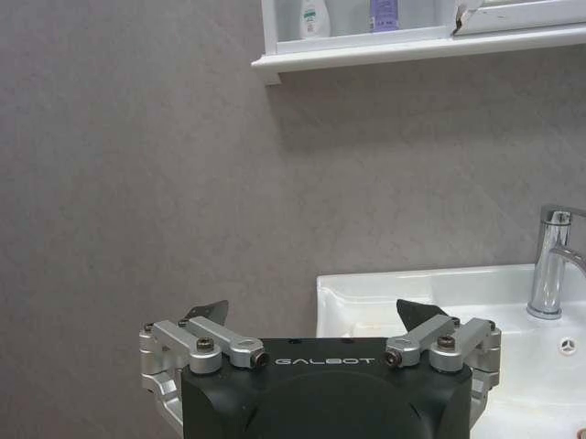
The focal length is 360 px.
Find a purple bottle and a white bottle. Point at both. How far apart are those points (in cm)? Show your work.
Purple bottle: pixel (389, 18), depth ≈ 53.9 cm
White bottle: pixel (314, 26), depth ≈ 54.3 cm
Offset in the image plane ≈ 11.4 cm
Depth offset = 54.3 - 53.9 = 0.4 cm
Distance = sqrt(offset in the image plane^2 + depth offset^2) = sqrt(11.4^2 + 0.4^2) = 11.4 cm
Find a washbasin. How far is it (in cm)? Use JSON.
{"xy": [537, 402], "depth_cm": 56.5}
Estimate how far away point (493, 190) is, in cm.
66.0
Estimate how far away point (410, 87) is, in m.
0.632
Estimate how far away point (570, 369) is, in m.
0.571
